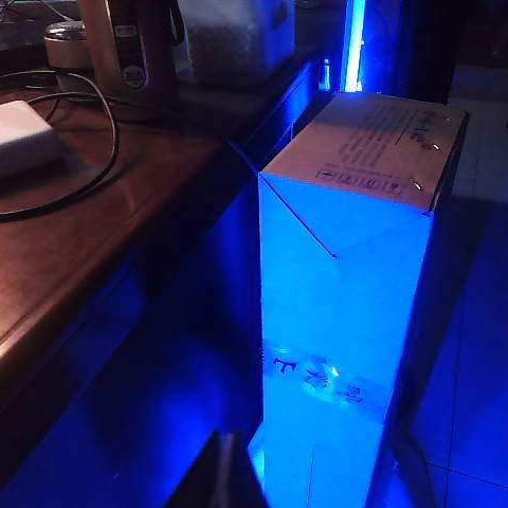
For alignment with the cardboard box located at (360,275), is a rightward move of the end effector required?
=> Yep
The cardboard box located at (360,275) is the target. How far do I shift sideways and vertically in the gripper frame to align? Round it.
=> 7 centimeters right and 10 centimeters down
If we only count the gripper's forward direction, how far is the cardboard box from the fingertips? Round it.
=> 21 centimeters
